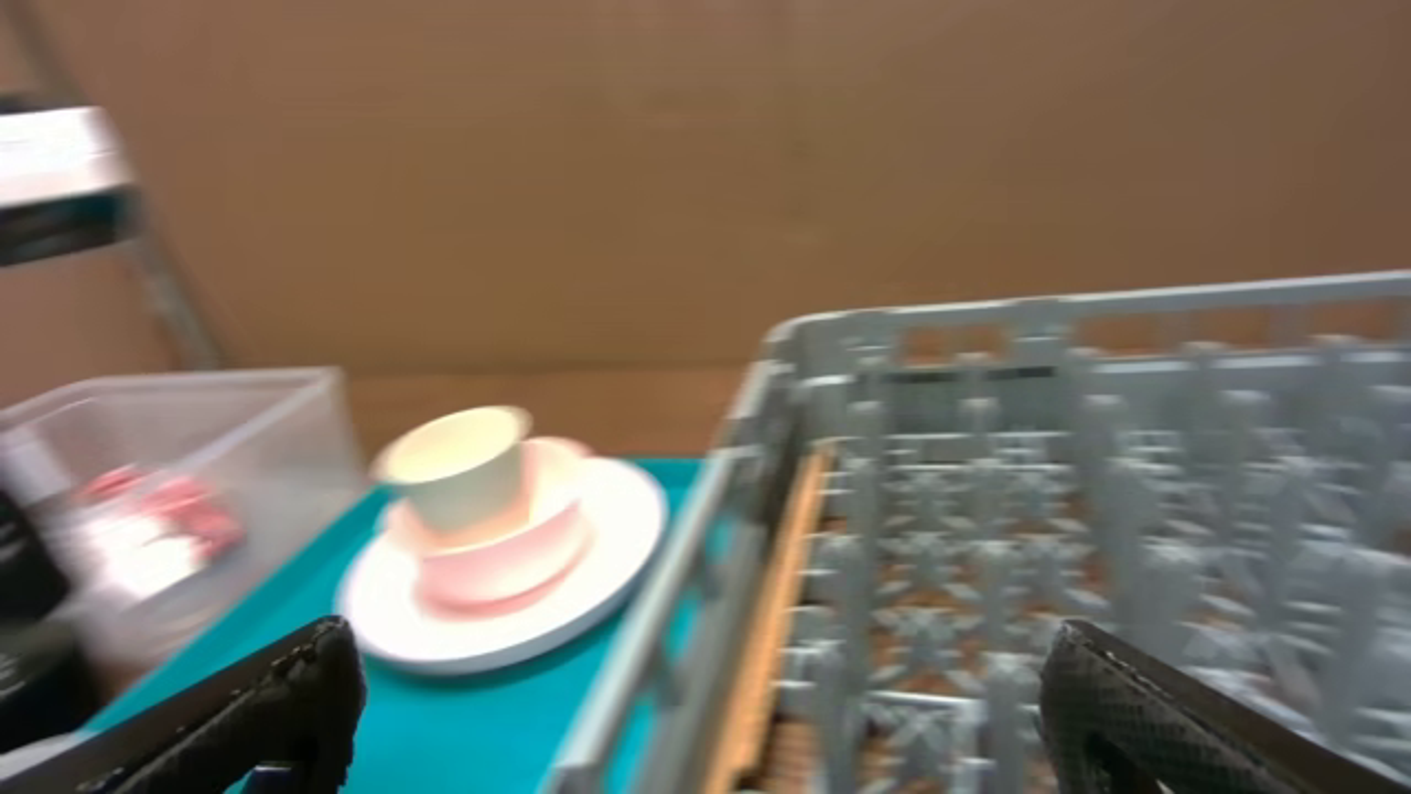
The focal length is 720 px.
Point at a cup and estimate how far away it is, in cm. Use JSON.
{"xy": [453, 464], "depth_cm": 37.7}
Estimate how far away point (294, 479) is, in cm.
49.2
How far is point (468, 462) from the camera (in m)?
0.376
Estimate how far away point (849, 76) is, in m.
0.537
